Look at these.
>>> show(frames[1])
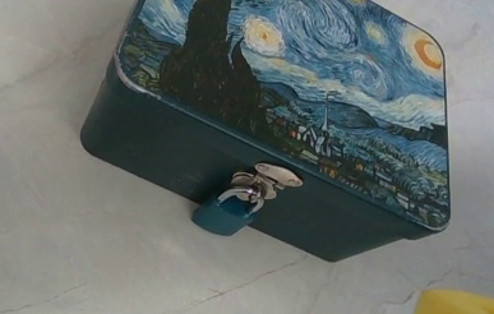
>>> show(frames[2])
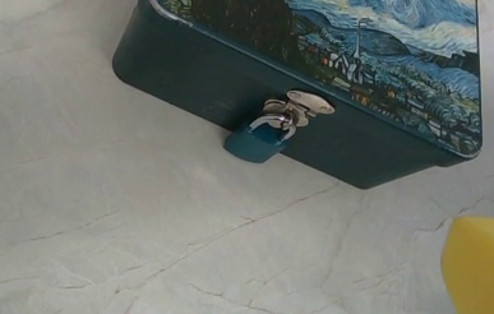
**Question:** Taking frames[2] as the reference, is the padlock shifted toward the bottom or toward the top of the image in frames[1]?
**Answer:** toward the bottom

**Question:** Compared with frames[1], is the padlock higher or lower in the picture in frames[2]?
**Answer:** higher

